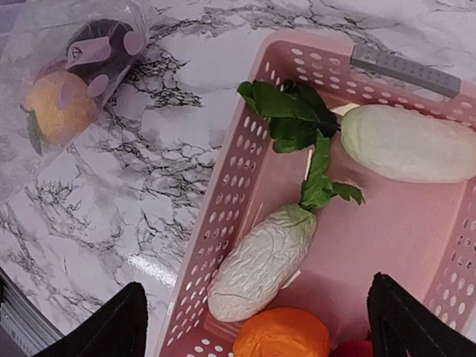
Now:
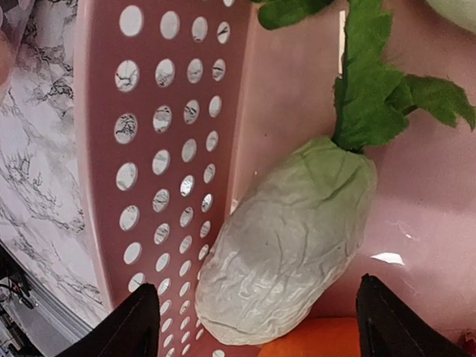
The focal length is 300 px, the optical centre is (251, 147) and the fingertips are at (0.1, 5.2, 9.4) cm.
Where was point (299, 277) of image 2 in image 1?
[279, 258]
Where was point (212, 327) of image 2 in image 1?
[221, 298]
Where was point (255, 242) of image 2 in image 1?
[261, 240]
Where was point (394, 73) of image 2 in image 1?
[328, 179]
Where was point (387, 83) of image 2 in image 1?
[322, 182]
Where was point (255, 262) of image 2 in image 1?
[260, 249]
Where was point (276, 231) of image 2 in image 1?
[272, 234]
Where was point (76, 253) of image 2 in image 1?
[91, 268]
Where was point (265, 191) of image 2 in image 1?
[269, 219]
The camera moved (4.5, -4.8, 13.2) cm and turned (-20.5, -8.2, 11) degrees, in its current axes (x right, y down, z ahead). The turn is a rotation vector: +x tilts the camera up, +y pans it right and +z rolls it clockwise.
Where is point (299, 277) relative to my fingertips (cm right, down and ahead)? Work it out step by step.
Same point in image 1: (279, 258)
Lens distortion: noticeable, but triangulation still works here
Without the rotation = (279, 258) rotated by (20.5, 8.2, -11) degrees = (330, 137)
Parallax in y = 137 - 277 = -140 px
Pixels from centre = 137 - 147 = -10 px
Depth = (focal length · move down - pixels from centre · move ahead) / parallax = (300 · (-4.8) - (-10) · 13.2) / (-140) = (-1440 - (-132)) / (-140) = -1308 / (-140) = 9.3 cm
Right of the camera ≈ 1.6 cm
Down from the camera ≈ 4.3 cm
Offset = (right, down, depth) - fingertips = (1.6, 4.3, 9.3) - (0.1, 5.2, 9.4) = (1.5, -0.9, -0.1) cm
Is that point where the fingertips would close? yes
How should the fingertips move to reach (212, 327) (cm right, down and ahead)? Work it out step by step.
Same point in image 1: (221, 298)
Lens distortion: noticeable, but triangulation still works here
Without the rotation = (221, 298) rotated by (20.5, 8.2, -11) degrees = (282, 179)
Parallax in y = 179 - 327 = -148 px
Pixels from centre = 179 - 147 = 32 px
Depth = (focal length · move down - pixels from centre · move ahead) / parallax = (300 · (-4.8) - 32 · 13.2) / (-148) = (-1440 - 422.4) / (-148) = -1862.4 / (-148) = 12.6 cm
Right of the camera ≈ -1.9 cm
Down from the camera ≈ 8.7 cm
Offset = (right, down, depth) - fingertips = (-1.9, 8.7, 12.6) - (0.1, 5.2, 9.4) = (-2.0, 3.5, 3.2) cm
Is that point where the fingertips would close? no
